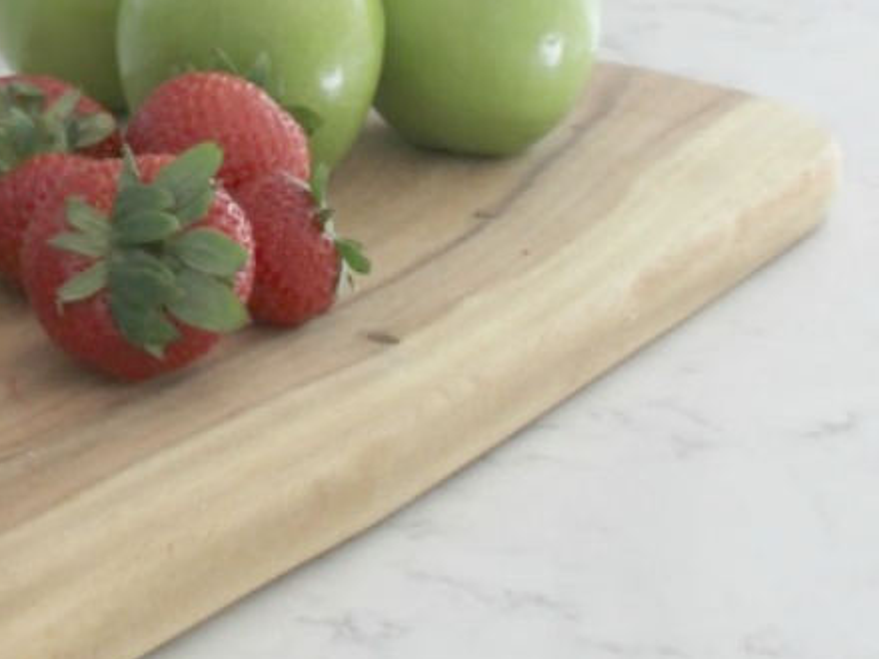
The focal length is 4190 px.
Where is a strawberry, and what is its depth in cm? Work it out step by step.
Pixel: (140, 262)
Edge pixels: (48, 334), (228, 194)
Apparent size = √((228 − 48)² + (334 − 194)²) = 228 px
Physical size ≈ 5.6 cm
Depth = focal length × physical size / apparent size = 4190 × 5.6 / 228 = 102.9 cm
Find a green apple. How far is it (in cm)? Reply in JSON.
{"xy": [482, 16], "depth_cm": 118.2}
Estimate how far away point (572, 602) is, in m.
1.004
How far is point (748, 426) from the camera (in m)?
1.085
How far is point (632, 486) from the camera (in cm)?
105.4
